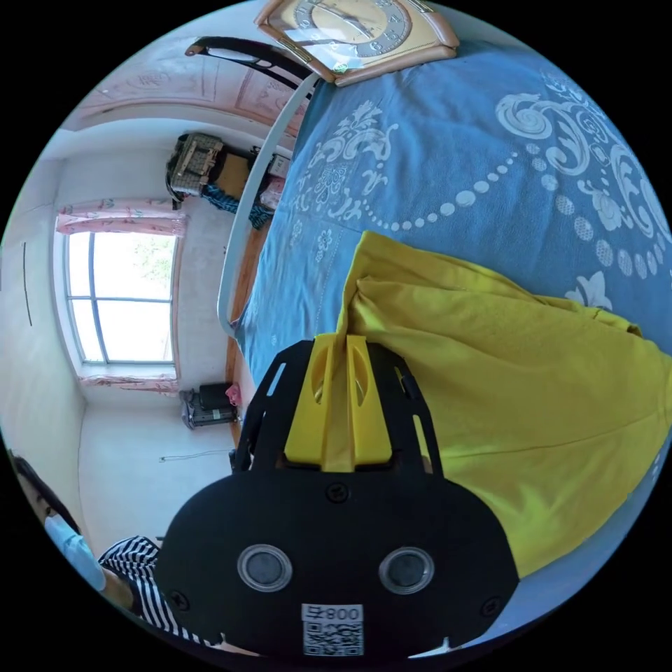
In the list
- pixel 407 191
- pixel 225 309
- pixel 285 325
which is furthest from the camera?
pixel 225 309

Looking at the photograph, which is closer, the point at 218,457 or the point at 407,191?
the point at 407,191

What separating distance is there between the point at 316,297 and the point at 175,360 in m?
4.321

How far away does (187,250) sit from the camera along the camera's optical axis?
7.510ft

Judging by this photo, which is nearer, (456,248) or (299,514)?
(299,514)

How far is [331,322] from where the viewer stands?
346 millimetres

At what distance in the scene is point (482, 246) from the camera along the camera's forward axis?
0.527ft

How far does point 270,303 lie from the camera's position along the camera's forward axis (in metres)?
0.559

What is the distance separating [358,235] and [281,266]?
0.289 meters

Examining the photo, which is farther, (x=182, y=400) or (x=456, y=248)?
(x=182, y=400)

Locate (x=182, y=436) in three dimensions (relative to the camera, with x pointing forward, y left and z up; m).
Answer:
(3.227, 3.444, -2.060)

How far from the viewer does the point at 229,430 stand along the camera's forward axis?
3.956 metres

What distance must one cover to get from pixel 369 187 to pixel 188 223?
322.1cm

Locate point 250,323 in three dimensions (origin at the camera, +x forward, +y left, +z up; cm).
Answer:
(70.5, 33.8, 7.2)

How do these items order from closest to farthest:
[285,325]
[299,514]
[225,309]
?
[299,514]
[285,325]
[225,309]

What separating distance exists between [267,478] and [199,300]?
3799 mm

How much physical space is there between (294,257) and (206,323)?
363.1cm

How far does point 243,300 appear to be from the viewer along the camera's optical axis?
10.087 ft

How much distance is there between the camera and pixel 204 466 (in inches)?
121.24

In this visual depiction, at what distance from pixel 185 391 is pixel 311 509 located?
5140mm

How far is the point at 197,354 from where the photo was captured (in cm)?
343.6

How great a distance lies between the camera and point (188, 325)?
2.994 metres

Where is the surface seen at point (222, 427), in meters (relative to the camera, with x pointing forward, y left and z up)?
(3.920, 2.726, -1.987)
